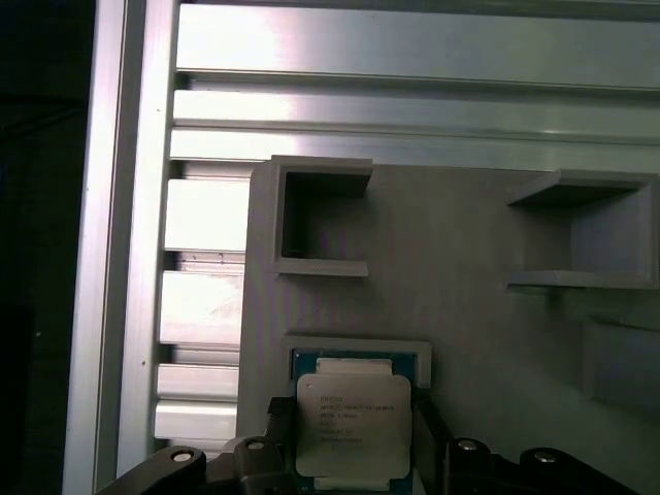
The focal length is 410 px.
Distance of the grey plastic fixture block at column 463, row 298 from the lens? 16.9 centimeters from the camera.
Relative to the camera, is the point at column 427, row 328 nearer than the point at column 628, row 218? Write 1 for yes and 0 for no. 0
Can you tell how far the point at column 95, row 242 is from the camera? About 17.6 centimeters from the camera.
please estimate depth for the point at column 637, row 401 14.1 centimeters, roughly.
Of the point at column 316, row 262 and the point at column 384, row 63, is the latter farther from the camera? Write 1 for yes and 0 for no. 1
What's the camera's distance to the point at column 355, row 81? Its depth is about 18.2 centimeters.
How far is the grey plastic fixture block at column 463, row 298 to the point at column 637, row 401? Looks like 6.7 centimeters.
